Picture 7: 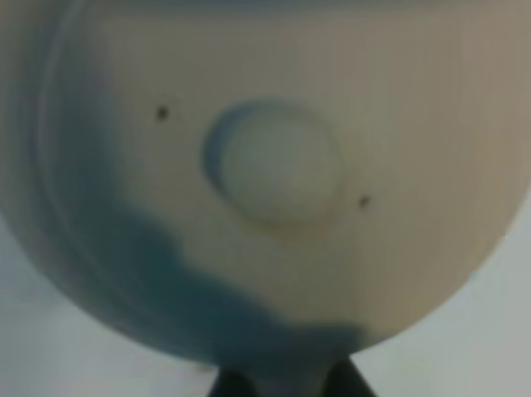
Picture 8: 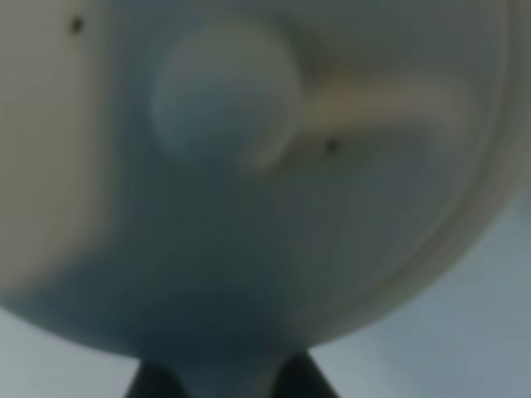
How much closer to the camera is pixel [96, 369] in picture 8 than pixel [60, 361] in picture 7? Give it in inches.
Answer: 1.4
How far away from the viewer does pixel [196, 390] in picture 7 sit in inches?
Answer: 11.2
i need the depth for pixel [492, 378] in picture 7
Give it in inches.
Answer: 13.1
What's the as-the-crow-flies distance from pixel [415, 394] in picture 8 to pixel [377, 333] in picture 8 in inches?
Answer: 0.7
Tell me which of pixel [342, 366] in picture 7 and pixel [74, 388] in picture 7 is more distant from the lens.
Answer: pixel [74, 388] in picture 7
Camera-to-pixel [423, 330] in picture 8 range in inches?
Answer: 8.3
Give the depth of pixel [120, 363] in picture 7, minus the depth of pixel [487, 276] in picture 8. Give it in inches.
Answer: 1.4
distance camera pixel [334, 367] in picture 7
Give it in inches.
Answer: 4.4
